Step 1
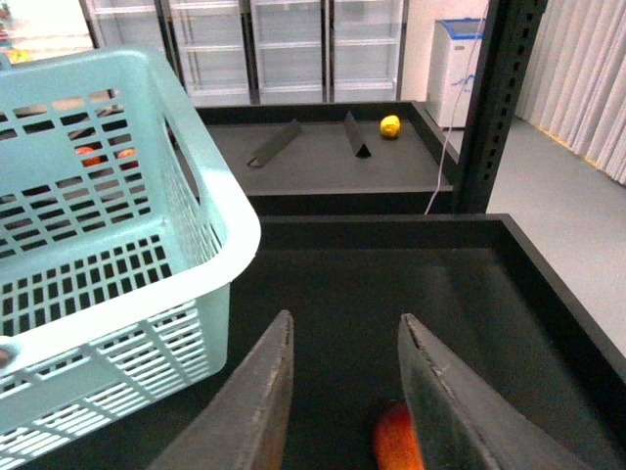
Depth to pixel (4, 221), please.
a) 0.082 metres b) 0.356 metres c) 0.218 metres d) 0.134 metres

b

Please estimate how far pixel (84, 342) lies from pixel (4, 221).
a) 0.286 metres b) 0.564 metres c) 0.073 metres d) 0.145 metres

a

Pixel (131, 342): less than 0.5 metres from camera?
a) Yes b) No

a

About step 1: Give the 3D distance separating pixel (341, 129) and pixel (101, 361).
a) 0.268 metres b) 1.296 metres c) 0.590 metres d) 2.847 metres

b

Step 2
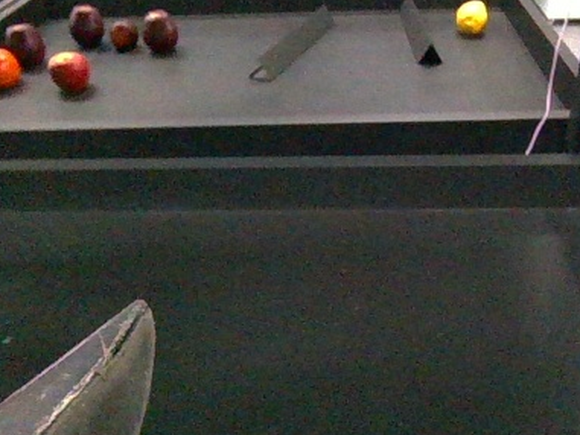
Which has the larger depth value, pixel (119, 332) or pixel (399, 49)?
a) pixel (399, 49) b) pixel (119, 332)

a

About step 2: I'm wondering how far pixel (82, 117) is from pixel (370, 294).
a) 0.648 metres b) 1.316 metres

a

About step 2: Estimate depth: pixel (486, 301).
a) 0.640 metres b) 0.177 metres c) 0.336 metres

a

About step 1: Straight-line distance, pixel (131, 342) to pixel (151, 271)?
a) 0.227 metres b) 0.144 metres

a

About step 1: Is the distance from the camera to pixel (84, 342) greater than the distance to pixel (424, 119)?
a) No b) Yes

a

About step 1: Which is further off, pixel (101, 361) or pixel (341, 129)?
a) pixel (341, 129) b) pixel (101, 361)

a

